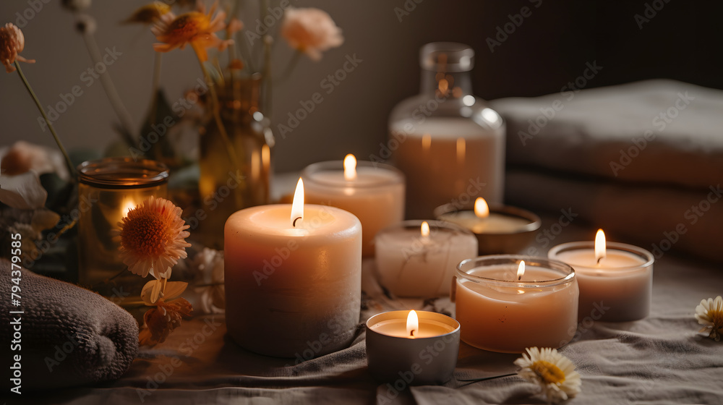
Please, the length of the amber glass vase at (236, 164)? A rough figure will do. 122 millimeters.
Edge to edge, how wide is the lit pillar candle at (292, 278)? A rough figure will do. 77 millimeters.
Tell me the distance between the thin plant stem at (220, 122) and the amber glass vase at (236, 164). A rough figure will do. 32 millimeters.
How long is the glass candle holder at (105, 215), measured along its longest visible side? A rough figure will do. 83 millimeters.
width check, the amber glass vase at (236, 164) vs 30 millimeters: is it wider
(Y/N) Y.
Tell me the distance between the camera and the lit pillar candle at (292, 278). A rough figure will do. 573 millimeters.
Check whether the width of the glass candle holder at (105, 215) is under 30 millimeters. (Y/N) N.
